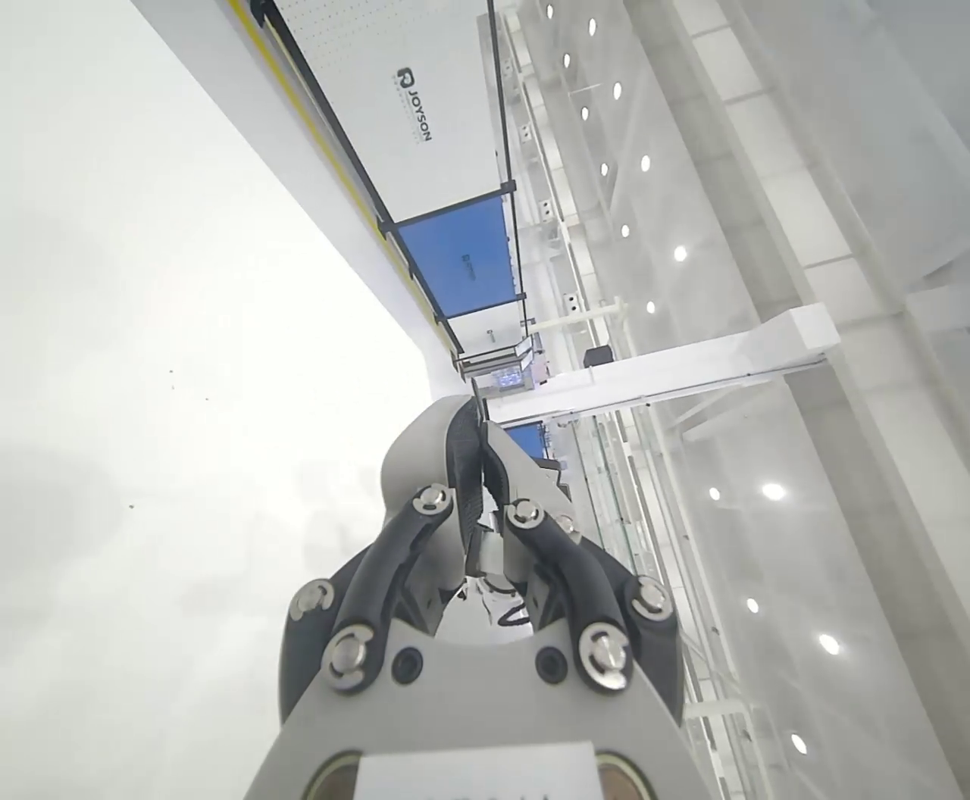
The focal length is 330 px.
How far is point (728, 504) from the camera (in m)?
4.19
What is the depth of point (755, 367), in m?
3.38
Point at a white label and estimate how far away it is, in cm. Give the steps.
Location: (530, 770)
Edge pixels: (359, 770), (596, 770)
Apparent span = 596 - 359 = 237 px
True span: about 3.2 cm
Depth = focal length * true span / apparent span = 330 * 3.2 / 237 = 4.5 cm
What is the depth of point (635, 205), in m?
4.67
